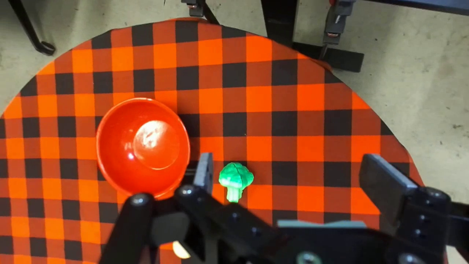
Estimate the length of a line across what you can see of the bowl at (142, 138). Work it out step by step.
True size ~ 15.6 cm
Edges: (96, 147), (189, 147)
Size in the image = 189 - 96 = 93 px
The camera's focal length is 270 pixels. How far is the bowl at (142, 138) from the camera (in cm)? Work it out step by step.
Depth = focal length * true size / size in the image = 270 * 15.6 / 93 = 45.3 cm
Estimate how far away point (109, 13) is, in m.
1.295
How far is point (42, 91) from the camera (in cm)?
51.9
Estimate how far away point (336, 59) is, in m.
1.022
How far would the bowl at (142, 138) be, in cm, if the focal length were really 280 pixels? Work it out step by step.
Depth = focal length * true size / size in the image = 280 * 15.6 / 93 = 47.0 cm
